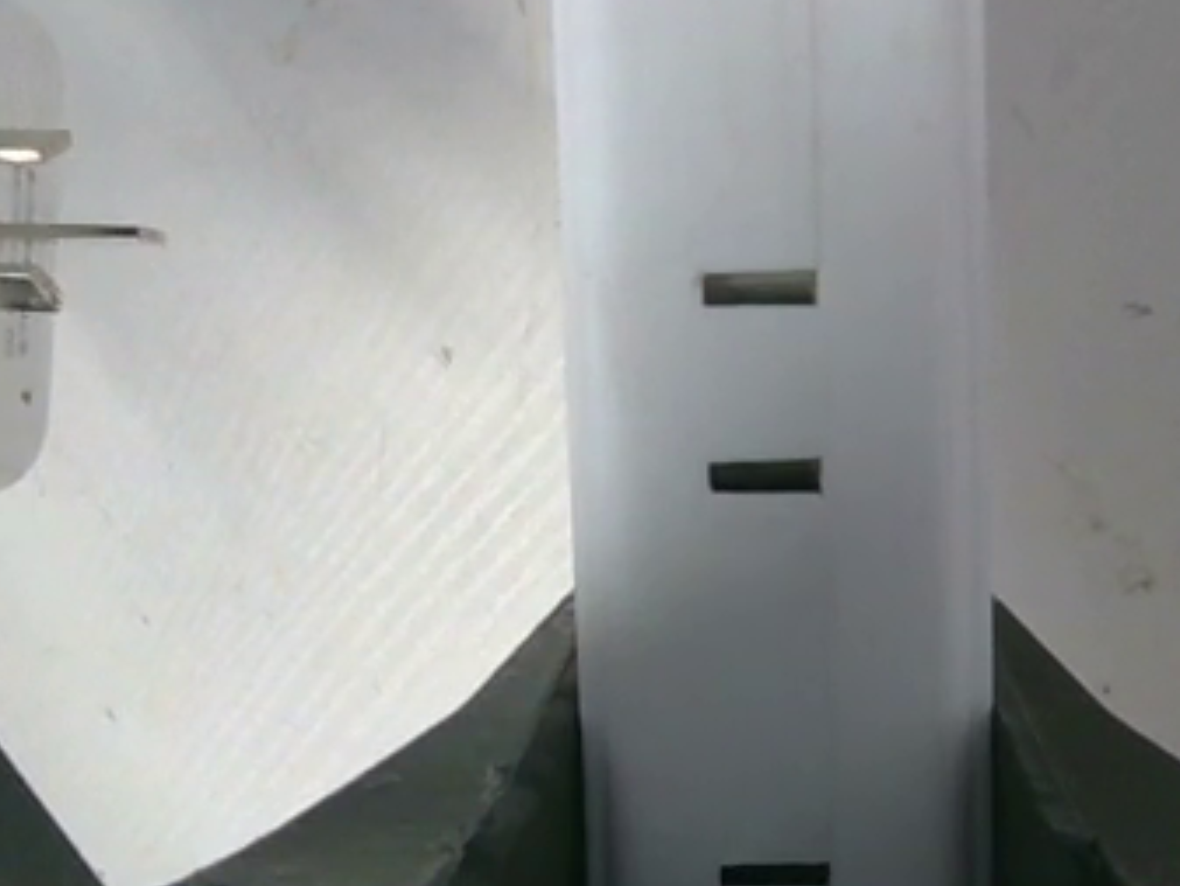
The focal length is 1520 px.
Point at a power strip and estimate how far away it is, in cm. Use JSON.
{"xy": [775, 113], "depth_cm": 8.3}
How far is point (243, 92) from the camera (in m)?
0.242
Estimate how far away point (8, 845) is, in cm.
34.0
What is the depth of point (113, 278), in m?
0.271
